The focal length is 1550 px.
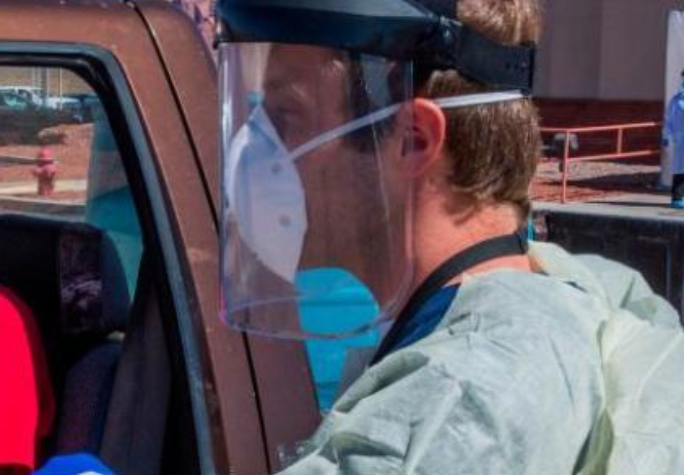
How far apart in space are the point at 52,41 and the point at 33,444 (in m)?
0.65

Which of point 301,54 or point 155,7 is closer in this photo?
point 301,54

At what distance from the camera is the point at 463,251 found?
64.5 inches

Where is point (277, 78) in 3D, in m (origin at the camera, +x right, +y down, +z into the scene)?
(-0.07, -0.17, 1.66)

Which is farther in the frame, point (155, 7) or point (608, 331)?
point (155, 7)

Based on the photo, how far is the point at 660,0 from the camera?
3301 cm

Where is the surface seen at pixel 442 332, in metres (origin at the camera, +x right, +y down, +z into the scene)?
(0.09, 0.09, 1.45)

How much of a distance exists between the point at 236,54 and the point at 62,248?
1074 mm

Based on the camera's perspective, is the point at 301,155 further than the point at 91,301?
No

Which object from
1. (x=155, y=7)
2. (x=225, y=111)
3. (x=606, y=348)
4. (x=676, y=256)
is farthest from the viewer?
(x=676, y=256)

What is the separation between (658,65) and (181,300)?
3200 centimetres

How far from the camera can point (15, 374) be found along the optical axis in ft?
8.11

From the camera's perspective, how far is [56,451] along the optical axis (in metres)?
2.52

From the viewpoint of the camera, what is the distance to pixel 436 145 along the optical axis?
1.61 m

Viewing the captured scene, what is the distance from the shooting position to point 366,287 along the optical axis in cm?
169

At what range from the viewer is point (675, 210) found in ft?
70.4

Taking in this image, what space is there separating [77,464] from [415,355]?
38 cm

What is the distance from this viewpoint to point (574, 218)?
4.93 meters

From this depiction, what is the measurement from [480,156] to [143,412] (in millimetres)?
947

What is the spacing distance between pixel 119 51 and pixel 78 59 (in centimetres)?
6

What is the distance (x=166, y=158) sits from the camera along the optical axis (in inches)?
88.3

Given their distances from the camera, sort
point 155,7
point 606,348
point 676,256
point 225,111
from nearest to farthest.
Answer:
point 606,348
point 225,111
point 155,7
point 676,256

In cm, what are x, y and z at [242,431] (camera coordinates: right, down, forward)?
(-14, 28, 221)
